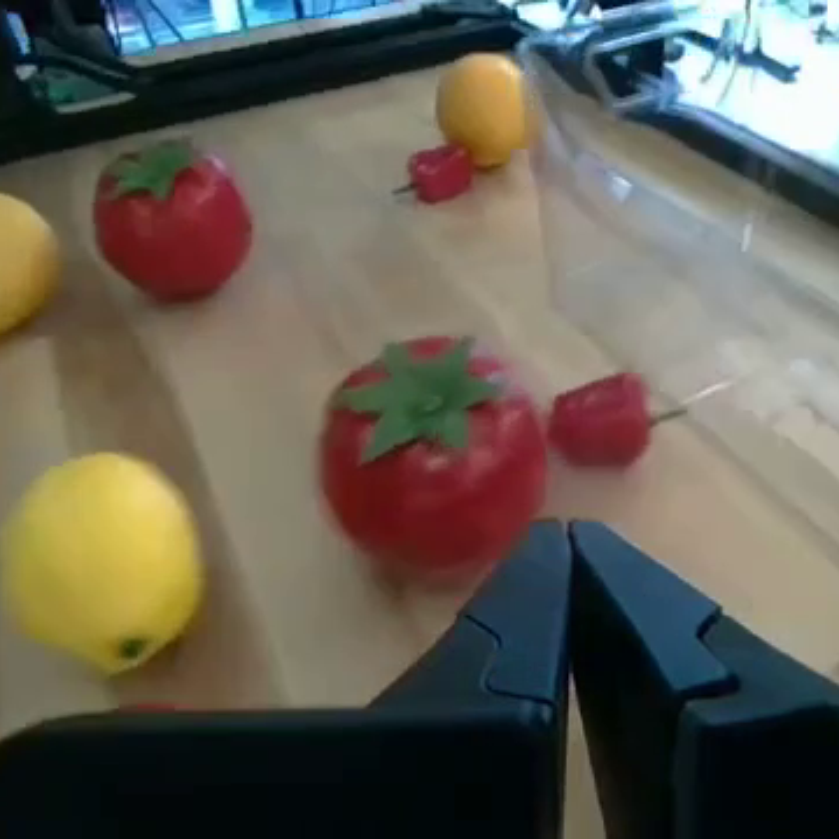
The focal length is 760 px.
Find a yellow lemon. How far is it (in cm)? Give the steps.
Position in the image: (478, 94)
Edges: (482, 54), (482, 166)
Size in pixels = 166 − 54 = 112 px
Physical size ≈ 6.4 cm
Distance from the camera = focal length × physical size ÷ size in pixels = 760 × 6.4 ÷ 112 = 43.4 cm
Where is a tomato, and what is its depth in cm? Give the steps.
Position in the image: (173, 222)
Edges: (104, 256), (237, 189)
Size in pixels = √((237 − 104)² + (256 − 189)²) = 149 px
Physical size ≈ 6.4 cm
Distance from the camera = focal length × physical size ÷ size in pixels = 760 × 6.4 ÷ 149 = 32.6 cm
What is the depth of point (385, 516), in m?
0.203
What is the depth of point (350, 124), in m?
0.510
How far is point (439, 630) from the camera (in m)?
0.225
